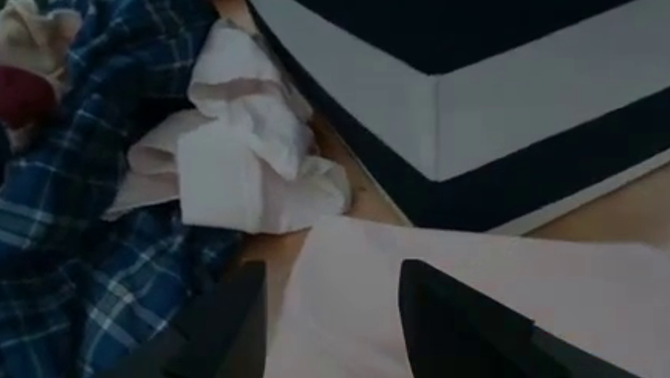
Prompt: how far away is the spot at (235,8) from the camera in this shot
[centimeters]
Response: It's roughly 53.8 cm from the lens.

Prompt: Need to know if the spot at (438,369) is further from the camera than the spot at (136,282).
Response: Nope.

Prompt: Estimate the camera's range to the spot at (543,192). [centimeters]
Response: 28.9 cm or so.

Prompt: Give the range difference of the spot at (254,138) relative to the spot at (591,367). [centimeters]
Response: by 26.1 cm

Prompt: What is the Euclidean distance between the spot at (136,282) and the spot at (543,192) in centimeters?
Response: ~23.5 cm

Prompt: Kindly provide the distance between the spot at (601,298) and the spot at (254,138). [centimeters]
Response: It comes to 21.1 cm.

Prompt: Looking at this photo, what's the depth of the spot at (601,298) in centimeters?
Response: It's roughly 20.7 cm from the lens.

